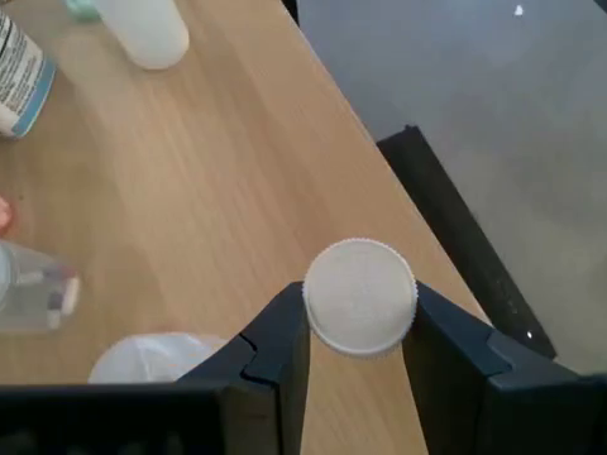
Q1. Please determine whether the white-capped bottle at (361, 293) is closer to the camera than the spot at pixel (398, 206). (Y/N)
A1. Y.

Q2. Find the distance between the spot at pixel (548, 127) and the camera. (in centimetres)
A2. 122 centimetres.

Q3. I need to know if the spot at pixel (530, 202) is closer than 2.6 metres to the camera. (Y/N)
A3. Y.

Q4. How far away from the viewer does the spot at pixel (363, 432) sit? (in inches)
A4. 6 inches.

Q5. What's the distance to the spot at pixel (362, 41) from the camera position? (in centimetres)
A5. 136 centimetres.

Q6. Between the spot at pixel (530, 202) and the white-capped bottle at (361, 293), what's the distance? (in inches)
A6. 49 inches.

